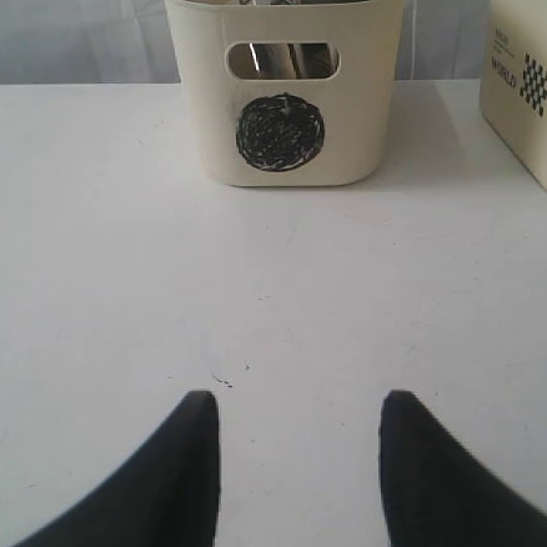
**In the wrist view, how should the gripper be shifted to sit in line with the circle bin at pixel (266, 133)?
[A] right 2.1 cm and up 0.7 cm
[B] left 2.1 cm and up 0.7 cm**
[B]

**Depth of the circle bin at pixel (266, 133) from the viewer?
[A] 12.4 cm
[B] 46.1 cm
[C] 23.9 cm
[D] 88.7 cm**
[B]

